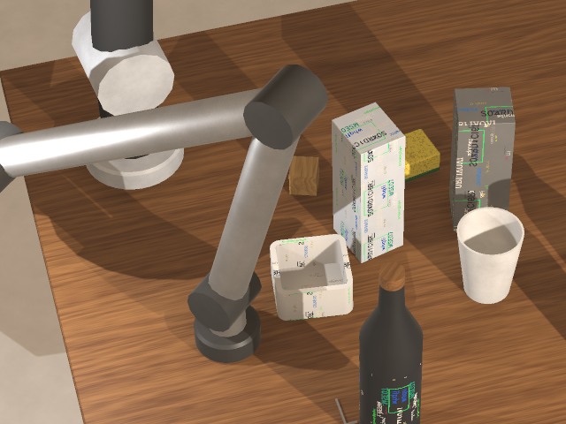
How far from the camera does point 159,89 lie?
261.2 cm

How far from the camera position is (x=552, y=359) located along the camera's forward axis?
2.484 meters

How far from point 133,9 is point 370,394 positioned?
611 mm

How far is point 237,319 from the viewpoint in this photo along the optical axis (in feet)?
8.085

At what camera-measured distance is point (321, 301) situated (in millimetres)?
2522

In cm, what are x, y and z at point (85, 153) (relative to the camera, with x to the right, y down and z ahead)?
(-23.4, -6.9, 225.8)

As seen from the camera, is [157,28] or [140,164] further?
[157,28]

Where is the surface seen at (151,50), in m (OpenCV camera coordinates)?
(-0.177, -0.217, 2.572)

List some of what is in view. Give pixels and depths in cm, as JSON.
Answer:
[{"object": "box", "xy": [481, 150], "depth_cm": 253.1}, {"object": "bin", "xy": [311, 277], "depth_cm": 259.0}]

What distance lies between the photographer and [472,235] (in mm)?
2543

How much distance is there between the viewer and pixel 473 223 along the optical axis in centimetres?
253.2

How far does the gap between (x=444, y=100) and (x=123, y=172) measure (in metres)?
0.494

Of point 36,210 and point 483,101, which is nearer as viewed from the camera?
point 483,101

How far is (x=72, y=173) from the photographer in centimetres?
274.5

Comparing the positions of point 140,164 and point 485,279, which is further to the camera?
point 140,164

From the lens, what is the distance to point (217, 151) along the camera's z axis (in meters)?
2.767

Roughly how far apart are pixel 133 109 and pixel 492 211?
510 millimetres

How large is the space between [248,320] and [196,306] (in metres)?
0.086
